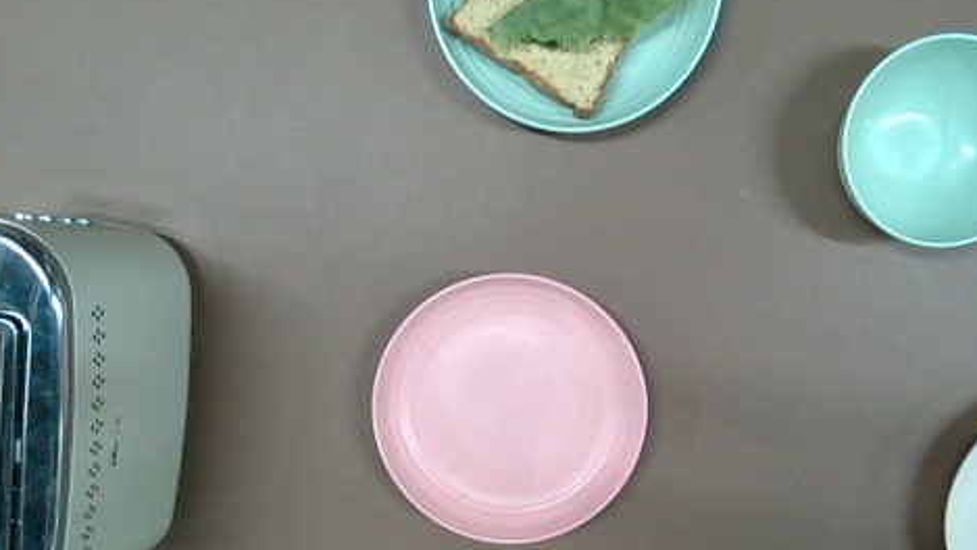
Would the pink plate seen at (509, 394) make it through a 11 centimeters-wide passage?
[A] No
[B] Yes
[A] No

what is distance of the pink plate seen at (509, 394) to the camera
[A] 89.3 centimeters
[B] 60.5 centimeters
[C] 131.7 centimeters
[B] 60.5 centimeters

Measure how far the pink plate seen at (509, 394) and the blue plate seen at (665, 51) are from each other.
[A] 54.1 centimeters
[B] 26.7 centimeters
[B] 26.7 centimeters

